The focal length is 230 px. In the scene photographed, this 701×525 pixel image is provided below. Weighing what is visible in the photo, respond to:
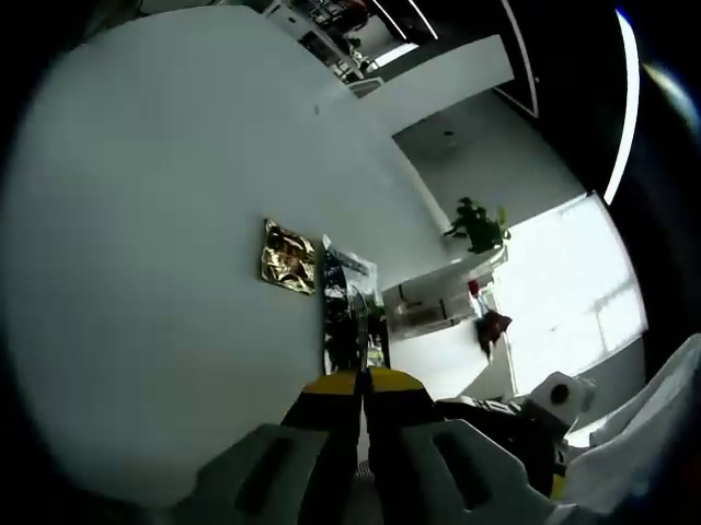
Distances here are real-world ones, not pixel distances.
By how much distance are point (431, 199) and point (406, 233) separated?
860 mm

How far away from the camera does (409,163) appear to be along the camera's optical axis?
1.190 metres

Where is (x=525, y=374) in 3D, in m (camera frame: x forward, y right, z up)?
(1.625, 1.680, -1.111)

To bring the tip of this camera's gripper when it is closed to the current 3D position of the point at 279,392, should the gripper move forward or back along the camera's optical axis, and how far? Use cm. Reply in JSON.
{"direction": "forward", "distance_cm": 2.5}

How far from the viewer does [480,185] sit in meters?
2.486

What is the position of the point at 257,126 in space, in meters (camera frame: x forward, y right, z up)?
(0.241, -0.124, 0.174)

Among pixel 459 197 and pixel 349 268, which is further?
pixel 459 197

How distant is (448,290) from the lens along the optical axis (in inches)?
11.11

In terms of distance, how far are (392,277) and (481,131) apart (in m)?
3.419

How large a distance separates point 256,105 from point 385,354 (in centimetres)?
38.7

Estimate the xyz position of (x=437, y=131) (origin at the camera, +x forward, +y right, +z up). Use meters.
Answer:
(3.003, 1.271, 2.011)

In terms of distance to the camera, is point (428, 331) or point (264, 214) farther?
point (428, 331)

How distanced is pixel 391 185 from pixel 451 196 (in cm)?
243.0

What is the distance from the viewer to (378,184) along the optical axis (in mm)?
534

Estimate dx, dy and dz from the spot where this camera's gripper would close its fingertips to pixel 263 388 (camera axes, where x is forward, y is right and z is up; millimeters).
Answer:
(16, -64, -41)

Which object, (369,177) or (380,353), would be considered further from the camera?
(369,177)

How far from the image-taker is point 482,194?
2.452m

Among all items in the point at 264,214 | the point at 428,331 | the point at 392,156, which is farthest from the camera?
the point at 392,156

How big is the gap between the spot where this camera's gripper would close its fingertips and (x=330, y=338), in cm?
9.5

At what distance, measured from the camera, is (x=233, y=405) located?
0.382 ft

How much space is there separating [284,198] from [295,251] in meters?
0.064

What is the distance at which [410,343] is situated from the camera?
35.5 centimetres

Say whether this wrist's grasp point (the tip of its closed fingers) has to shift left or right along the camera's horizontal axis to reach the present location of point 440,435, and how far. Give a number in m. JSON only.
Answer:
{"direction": "right", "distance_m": 0.027}

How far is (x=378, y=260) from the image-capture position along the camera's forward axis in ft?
1.213

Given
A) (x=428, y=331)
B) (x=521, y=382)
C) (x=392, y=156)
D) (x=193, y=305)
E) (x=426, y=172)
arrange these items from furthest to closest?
(x=426, y=172) → (x=521, y=382) → (x=392, y=156) → (x=428, y=331) → (x=193, y=305)

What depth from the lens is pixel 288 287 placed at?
0.656 feet

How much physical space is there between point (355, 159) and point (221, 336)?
45.3 cm
